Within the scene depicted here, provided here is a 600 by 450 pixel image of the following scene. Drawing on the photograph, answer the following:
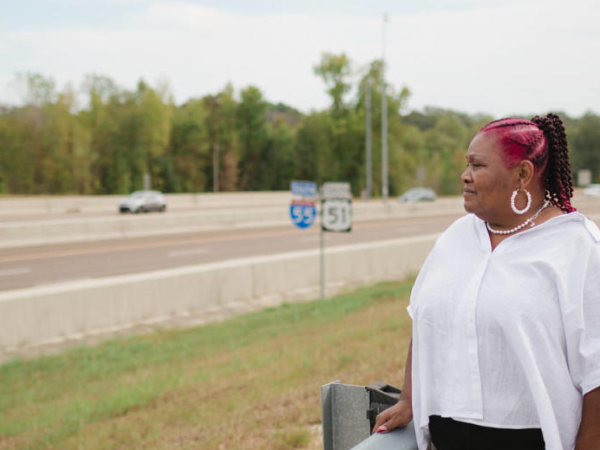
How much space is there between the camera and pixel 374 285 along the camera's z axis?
18.6 metres

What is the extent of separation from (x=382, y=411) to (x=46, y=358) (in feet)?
31.4

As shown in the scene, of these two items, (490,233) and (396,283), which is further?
(396,283)

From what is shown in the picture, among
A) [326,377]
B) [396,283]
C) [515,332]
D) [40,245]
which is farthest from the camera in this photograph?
[40,245]

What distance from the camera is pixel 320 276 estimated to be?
702 inches

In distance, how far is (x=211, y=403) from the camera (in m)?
6.84

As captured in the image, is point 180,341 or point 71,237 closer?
point 180,341

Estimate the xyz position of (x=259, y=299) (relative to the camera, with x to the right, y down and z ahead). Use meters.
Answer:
(-0.90, 1.66, 16.45)

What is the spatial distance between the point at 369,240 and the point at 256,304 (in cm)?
1614

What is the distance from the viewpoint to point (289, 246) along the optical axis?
28.3 meters

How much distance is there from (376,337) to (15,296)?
610 centimetres

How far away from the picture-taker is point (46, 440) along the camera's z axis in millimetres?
6230

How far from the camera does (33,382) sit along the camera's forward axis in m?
9.26

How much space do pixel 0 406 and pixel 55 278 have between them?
11724 millimetres

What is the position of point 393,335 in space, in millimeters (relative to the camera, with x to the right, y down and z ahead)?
(1177, 1396, 9373)

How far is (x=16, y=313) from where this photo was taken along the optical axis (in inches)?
459

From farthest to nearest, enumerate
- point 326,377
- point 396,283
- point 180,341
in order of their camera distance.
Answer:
point 396,283, point 180,341, point 326,377

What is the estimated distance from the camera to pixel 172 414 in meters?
6.63

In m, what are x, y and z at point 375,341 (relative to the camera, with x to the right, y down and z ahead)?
(0.90, 1.39, 8.87)

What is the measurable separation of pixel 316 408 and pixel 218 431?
81cm

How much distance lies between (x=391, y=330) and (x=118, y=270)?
12853 millimetres

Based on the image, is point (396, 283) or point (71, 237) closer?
point (396, 283)

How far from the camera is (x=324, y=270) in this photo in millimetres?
18408
